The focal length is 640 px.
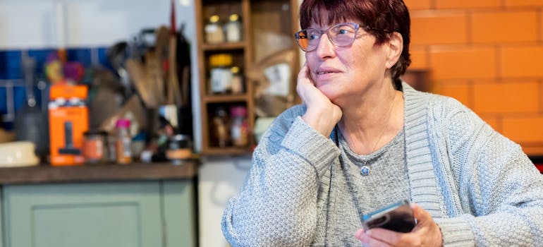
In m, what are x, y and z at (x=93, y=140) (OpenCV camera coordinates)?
(-0.66, 0.06, 2.38)

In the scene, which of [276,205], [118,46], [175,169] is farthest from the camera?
[118,46]

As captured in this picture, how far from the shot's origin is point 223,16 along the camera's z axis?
8.00ft

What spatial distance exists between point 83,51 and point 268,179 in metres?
1.89

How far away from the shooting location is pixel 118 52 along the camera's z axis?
2734 millimetres

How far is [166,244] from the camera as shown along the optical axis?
2301 millimetres

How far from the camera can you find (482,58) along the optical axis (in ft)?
7.77

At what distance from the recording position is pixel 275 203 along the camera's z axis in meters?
1.25

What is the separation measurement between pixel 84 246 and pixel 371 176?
1.33 m

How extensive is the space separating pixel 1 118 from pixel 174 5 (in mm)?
1018

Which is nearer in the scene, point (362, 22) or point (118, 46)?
point (362, 22)

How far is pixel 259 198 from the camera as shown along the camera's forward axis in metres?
1.27

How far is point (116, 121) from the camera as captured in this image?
2.54 m

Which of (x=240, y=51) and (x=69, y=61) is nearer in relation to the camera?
(x=240, y=51)

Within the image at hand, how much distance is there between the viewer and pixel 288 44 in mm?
2408

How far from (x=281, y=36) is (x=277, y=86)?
245mm

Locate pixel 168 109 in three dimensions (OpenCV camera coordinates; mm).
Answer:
(-399, -53, 2469)

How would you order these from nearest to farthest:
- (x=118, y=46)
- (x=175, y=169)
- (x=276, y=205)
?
(x=276, y=205) < (x=175, y=169) < (x=118, y=46)

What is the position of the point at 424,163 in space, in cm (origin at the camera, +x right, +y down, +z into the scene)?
(31, 8, 132)

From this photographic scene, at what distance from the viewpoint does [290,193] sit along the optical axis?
4.08 ft

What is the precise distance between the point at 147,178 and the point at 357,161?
1.05 m

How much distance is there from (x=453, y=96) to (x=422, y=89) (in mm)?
199

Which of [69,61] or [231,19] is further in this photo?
[69,61]
